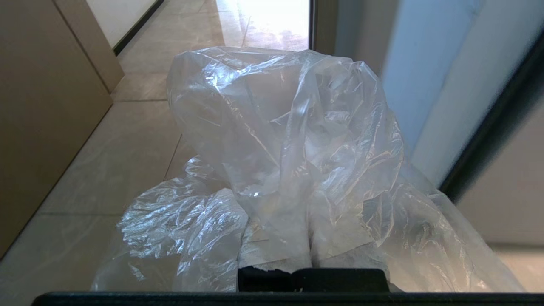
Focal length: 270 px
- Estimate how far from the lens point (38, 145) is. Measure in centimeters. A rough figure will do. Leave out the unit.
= 93
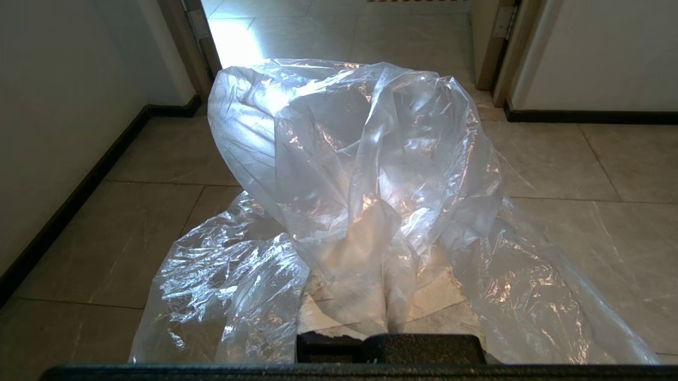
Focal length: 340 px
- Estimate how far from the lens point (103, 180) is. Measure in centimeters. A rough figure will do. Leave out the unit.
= 113
